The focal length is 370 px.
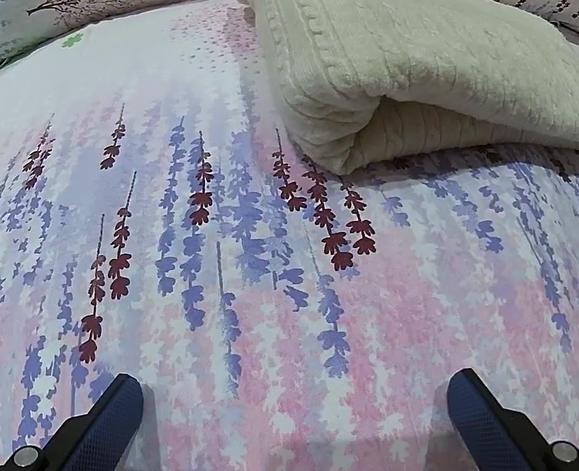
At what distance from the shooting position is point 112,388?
0.09 m

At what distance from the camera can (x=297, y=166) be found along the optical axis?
163 millimetres

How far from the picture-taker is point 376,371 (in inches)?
4.31

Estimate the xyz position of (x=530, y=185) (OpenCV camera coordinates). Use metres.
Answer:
(0.118, -0.028, 0.152)

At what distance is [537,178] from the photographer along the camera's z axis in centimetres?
15.6

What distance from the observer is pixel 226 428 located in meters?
0.10

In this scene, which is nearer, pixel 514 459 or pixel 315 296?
pixel 514 459

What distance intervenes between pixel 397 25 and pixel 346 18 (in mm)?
22

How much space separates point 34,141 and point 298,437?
0.23 meters

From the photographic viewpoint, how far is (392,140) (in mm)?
152

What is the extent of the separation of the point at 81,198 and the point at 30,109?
0.14m

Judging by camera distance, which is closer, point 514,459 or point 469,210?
point 514,459

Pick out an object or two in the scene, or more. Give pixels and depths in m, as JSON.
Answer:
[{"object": "bed", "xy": [238, 272], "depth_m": 0.132}]

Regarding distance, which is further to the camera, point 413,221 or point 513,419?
point 413,221

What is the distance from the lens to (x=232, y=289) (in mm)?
128

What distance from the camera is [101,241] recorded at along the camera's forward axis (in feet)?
0.47

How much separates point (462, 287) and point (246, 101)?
5.83 inches

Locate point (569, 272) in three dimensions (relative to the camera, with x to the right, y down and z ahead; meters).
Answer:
(0.123, 0.013, 0.126)
